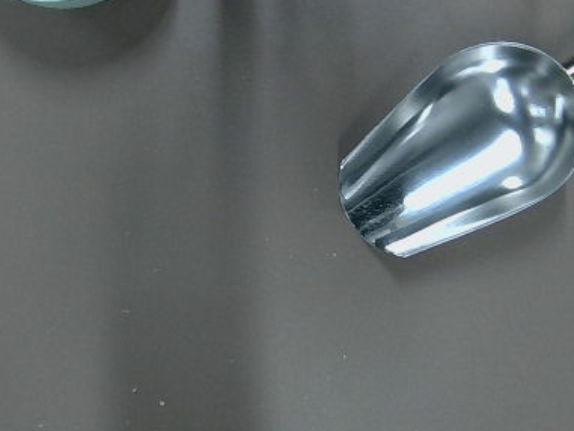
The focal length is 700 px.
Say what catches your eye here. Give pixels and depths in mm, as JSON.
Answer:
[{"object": "steel scoop", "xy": [469, 149], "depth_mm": 417}]

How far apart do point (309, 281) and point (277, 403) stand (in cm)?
7.8

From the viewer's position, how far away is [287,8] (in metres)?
0.458

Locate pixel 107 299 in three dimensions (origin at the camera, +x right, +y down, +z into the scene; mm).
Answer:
(-116, 54, 446)

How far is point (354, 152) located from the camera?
431 millimetres

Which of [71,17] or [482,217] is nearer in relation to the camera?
[482,217]

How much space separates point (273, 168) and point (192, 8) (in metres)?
0.122

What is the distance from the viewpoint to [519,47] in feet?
1.344

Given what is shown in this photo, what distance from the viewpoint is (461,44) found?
45.1 cm

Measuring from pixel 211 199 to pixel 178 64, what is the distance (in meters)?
0.094

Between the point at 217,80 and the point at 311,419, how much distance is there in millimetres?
224

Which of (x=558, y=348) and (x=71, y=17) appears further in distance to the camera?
(x=71, y=17)

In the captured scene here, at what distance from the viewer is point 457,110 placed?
16.43 inches

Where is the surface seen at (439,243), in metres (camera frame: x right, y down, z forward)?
(0.094, 0.017, 0.438)

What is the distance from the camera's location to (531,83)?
0.411m

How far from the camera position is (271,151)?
0.450m

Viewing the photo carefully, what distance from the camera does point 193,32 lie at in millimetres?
459
